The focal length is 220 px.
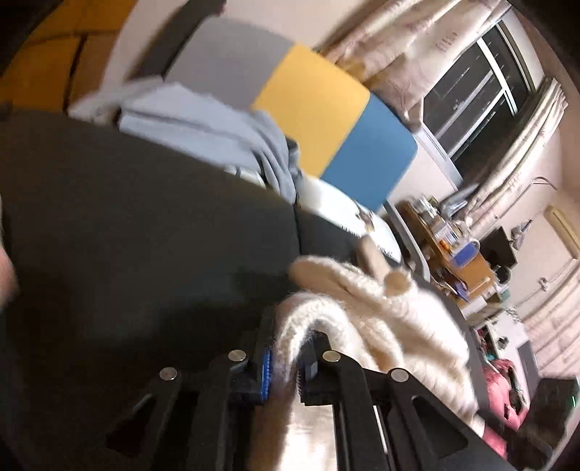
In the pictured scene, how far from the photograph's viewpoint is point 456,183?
4.159ft

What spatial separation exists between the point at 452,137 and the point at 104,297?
1767mm

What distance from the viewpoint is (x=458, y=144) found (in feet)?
3.50

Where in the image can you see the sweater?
(363, 312)

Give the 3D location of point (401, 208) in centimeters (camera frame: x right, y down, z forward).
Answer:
(77.6, -29.4, 133.1)

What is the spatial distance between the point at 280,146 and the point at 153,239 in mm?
582

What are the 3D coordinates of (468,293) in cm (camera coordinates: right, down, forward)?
(173.8, 39.6, 156.4)

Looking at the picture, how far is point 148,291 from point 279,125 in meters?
0.76

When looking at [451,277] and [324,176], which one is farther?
[451,277]

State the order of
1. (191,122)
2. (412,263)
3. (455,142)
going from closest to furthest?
(191,122) < (412,263) < (455,142)

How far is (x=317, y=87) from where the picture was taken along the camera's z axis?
662 millimetres

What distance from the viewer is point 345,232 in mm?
442

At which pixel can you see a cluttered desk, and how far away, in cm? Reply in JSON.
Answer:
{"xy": [453, 246], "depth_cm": 122.8}

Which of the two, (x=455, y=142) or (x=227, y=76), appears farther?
(x=455, y=142)

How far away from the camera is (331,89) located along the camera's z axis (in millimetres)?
672

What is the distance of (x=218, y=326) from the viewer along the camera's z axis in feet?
0.59

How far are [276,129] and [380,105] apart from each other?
1.631 feet

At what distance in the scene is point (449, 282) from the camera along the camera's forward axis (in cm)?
123.2

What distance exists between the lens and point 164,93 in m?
0.47

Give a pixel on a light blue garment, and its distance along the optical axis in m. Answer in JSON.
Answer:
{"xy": [203, 134], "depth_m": 0.486}
